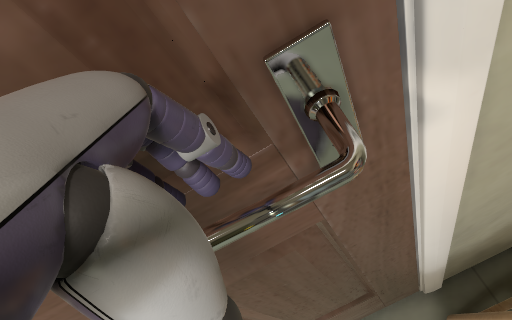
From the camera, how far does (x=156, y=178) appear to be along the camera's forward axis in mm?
212

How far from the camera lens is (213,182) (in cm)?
22.0

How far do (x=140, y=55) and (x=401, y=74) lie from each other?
0.181 metres

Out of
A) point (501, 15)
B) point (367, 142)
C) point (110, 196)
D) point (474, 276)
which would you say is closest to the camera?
point (110, 196)

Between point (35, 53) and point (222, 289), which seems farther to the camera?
point (35, 53)

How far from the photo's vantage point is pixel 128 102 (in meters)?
0.109

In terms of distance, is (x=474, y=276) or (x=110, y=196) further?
(x=474, y=276)

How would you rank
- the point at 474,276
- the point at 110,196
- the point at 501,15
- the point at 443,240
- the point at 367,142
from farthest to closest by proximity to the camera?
the point at 474,276 > the point at 443,240 > the point at 367,142 > the point at 501,15 > the point at 110,196

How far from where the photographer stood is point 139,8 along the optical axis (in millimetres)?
180

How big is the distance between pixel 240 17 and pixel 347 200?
0.270 metres

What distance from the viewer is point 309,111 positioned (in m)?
0.250

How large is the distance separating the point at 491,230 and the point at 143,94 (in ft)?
2.829

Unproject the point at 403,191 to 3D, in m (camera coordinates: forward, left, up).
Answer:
(0.447, -0.174, -0.037)

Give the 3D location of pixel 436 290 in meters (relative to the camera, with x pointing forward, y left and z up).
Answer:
(1.074, -0.511, -0.369)

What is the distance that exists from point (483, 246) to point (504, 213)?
0.731 ft

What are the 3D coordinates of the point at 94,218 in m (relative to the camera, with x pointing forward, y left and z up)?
(0.076, 0.032, -0.012)

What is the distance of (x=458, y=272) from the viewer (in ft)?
3.493

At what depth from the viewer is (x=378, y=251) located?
61.0 cm

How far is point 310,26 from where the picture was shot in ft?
0.685

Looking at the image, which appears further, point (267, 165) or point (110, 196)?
point (267, 165)

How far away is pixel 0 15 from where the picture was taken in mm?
153

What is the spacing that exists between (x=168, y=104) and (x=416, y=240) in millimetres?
610

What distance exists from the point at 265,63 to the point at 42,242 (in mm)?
168
